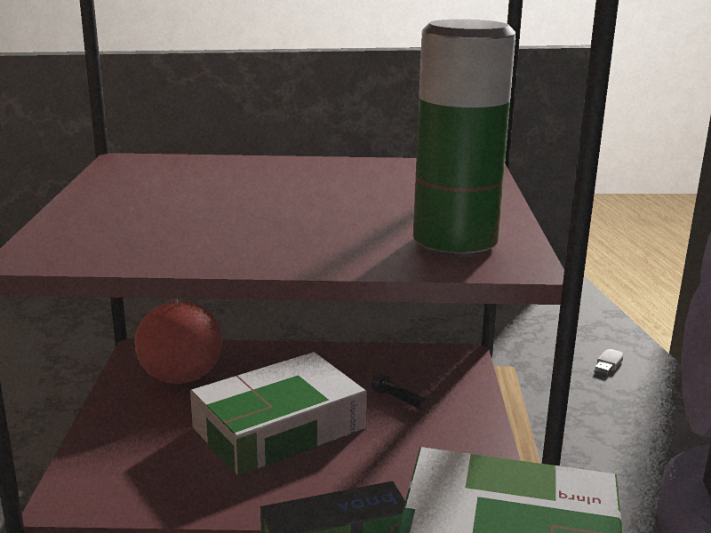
Ranking the box near 277,411 and pixel 273,341 by depth, the farther comes out as pixel 273,341.
As the crow flies, the bolt near 397,391 to the can near 462,135 is 27.1 cm.
Measured point to point, the box near 277,411 and the USB stick near 609,361 are 32.6 cm apart.
In camera coordinates, the USB stick near 609,361 has a depth of 77.6 cm.
Going straight from pixel 425,28 to pixel 211,515 covers 33.6 cm.
As the crow flies, pixel 19,203 to pixel 250,186 is 35.1 cm.
